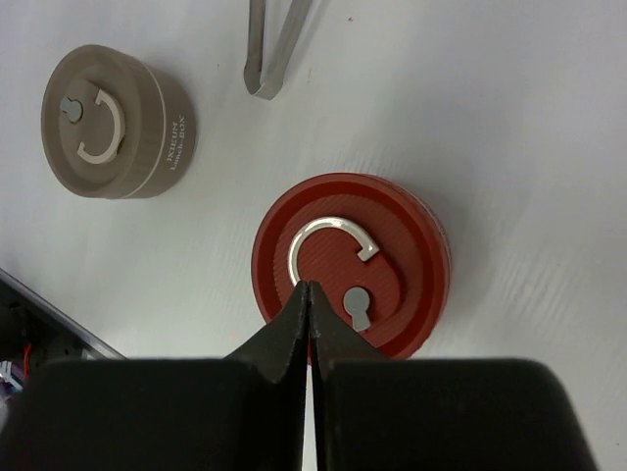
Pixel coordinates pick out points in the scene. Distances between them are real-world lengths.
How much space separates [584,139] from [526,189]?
0.040 m

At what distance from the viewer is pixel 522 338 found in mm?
235

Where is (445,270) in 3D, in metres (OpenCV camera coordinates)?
(0.069, 0.017, 0.198)

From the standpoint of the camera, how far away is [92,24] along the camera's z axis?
370 mm

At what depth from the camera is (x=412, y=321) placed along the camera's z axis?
0.205 metres

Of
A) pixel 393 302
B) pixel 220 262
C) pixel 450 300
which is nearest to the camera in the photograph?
pixel 393 302

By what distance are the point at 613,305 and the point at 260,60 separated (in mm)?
275

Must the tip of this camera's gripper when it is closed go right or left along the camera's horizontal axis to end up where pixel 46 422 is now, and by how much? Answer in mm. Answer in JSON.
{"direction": "left", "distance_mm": 20}

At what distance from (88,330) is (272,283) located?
28.0 cm

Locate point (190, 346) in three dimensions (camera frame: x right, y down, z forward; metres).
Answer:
(-0.110, 0.100, 0.348)

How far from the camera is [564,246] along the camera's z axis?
8.77 inches

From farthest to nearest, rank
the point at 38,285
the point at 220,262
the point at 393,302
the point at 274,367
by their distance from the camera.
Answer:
the point at 38,285 > the point at 220,262 > the point at 393,302 > the point at 274,367

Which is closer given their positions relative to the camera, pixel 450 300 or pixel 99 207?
pixel 450 300

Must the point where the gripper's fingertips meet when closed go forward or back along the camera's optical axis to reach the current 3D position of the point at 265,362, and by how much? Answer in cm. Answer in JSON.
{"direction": "back", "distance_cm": 7.3}

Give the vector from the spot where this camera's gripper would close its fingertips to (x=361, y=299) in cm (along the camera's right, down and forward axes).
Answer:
(2.9, 1.4, 6.0)

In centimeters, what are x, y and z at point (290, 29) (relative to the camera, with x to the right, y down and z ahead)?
(-1.6, -15.2, 28.1)

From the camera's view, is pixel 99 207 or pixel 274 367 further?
pixel 99 207

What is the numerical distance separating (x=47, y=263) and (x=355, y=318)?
1.277 ft

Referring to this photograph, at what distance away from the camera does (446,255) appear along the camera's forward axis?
8.05 inches

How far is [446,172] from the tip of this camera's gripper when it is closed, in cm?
14.6

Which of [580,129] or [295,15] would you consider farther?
[295,15]

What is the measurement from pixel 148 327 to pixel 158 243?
0.273 ft

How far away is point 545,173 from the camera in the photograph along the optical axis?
22.4cm

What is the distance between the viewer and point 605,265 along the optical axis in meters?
0.215

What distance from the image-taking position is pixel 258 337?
3.65 inches

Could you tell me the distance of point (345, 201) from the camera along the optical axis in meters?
0.216

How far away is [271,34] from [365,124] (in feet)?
0.345
